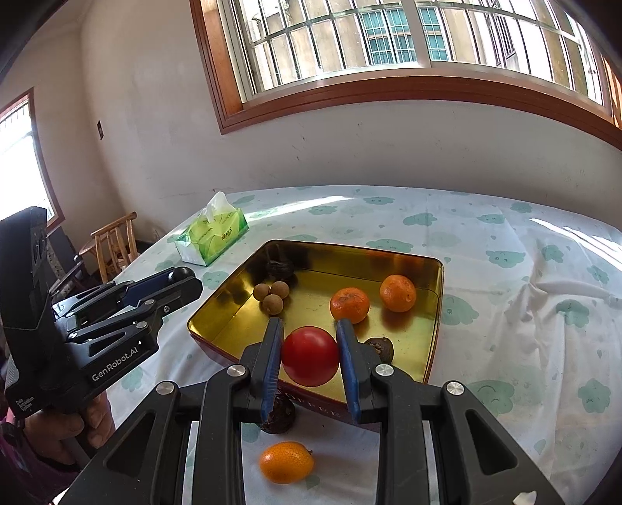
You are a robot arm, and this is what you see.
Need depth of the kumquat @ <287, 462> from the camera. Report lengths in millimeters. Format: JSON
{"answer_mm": 126}
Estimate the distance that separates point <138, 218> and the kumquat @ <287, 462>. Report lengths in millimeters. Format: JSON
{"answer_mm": 2453}
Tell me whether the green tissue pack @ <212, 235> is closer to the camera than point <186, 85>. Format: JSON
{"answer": true}
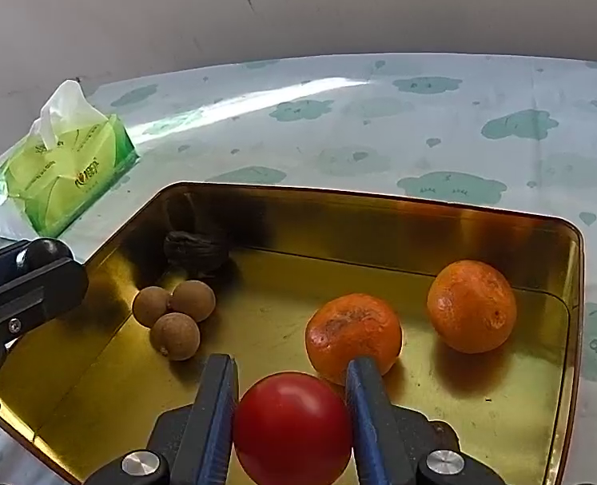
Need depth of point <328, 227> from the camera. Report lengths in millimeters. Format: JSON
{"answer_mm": 267}
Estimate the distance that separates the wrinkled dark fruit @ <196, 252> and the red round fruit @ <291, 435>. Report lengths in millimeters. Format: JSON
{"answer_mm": 191}
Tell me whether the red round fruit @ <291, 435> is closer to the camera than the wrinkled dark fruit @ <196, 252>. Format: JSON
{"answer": true}
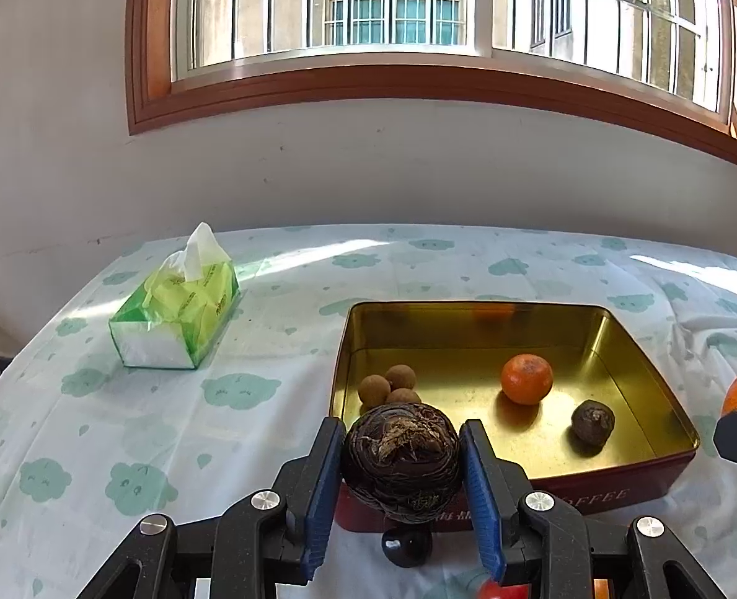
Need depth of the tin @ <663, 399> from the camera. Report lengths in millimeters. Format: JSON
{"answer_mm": 209}
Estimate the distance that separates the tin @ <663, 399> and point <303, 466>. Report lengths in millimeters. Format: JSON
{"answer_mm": 260}
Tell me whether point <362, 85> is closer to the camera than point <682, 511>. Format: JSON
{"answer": false}
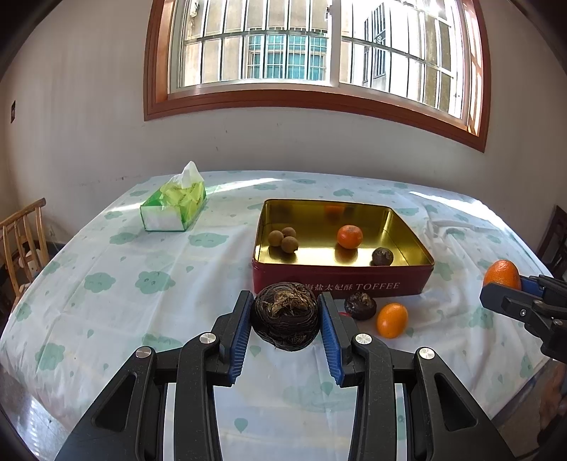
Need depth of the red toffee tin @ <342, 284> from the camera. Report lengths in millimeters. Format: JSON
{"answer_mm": 240}
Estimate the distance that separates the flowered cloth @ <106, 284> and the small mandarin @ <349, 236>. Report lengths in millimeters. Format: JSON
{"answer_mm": 383}
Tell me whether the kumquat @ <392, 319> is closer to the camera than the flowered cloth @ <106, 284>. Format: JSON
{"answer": true}
